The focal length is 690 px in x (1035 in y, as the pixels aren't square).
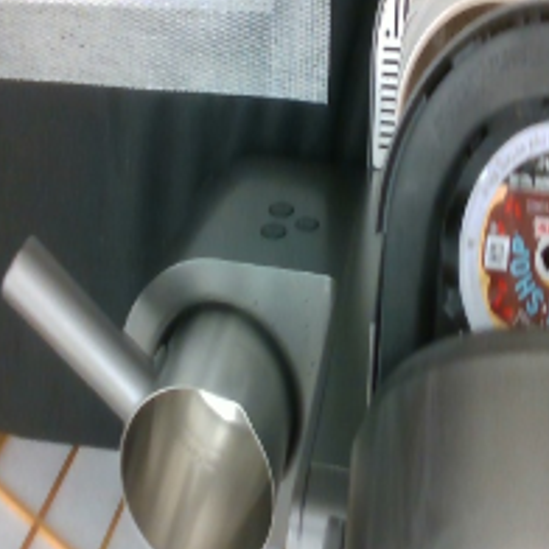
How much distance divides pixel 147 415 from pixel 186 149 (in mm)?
172

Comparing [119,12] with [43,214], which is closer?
[119,12]

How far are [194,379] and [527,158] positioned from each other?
21.7cm

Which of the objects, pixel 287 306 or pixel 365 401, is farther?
pixel 287 306

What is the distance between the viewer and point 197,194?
0.503 metres

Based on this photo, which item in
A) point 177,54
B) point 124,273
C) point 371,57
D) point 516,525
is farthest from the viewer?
point 124,273

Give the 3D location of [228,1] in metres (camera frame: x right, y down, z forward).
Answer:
(-0.033, -0.130, 0.493)

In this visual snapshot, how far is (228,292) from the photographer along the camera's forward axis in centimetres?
40.6

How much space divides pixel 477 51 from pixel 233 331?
224mm

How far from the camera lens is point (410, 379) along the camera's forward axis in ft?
0.557

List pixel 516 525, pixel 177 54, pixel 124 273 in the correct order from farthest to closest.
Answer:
pixel 124 273 > pixel 177 54 > pixel 516 525

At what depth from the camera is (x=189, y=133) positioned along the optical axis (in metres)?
0.531

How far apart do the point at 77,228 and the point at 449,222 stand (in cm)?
43.1

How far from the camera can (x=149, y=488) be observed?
0.424 meters

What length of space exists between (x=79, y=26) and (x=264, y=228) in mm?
203

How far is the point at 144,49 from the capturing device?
520mm

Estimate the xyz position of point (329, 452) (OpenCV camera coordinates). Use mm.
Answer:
(23, 51, 294)

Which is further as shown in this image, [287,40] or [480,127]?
[287,40]

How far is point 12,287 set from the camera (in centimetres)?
36.0

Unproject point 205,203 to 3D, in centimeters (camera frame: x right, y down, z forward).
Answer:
(-4.7, -3.2, 46.7)

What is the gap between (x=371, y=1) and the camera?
46.8 cm

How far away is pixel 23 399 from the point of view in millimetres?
657

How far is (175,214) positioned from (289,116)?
0.371 feet
